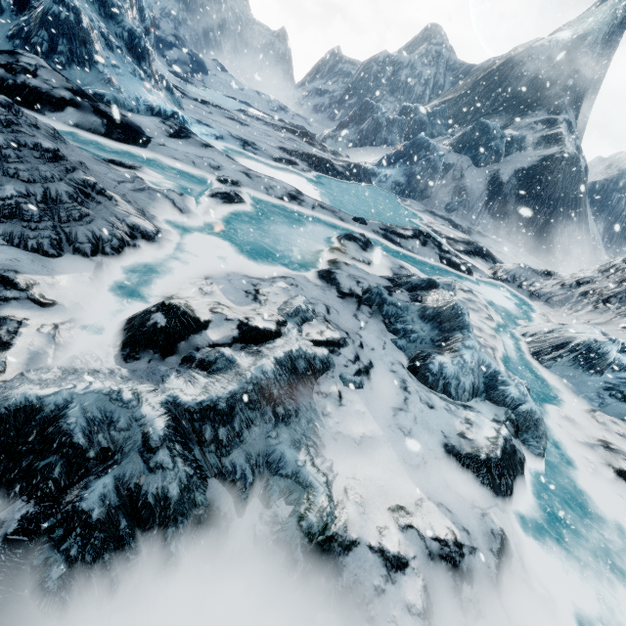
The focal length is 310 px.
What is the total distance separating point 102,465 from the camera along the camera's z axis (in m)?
2.74

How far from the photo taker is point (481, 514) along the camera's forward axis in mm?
4176

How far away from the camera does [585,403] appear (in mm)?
8430

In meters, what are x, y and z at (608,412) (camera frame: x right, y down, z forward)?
(7.88, 2.64, 8.34)

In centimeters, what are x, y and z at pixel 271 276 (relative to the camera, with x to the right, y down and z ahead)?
(-97, -85, 728)

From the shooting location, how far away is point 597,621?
3926 mm

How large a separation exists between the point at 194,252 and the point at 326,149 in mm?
33379

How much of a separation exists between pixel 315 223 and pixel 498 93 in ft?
171

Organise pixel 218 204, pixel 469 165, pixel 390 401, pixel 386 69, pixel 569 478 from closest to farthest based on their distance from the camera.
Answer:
pixel 390 401
pixel 569 478
pixel 218 204
pixel 469 165
pixel 386 69

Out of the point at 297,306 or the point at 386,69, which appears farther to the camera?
the point at 386,69

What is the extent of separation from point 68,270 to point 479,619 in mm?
6908

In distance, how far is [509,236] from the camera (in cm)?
3369

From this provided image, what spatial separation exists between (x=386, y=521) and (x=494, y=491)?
82.9 inches

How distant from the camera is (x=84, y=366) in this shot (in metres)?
3.66

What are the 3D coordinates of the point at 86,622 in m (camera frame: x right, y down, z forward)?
(-1.67, 2.28, 2.30)

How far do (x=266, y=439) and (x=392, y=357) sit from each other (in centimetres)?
354

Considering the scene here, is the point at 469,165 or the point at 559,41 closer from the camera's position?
the point at 469,165

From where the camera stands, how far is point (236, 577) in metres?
2.84

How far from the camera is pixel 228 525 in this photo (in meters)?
3.01

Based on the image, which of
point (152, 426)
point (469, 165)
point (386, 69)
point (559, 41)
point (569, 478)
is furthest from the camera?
point (386, 69)

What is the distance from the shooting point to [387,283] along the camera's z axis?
898 centimetres

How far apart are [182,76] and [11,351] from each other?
53.2m

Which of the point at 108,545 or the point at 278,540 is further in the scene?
the point at 278,540
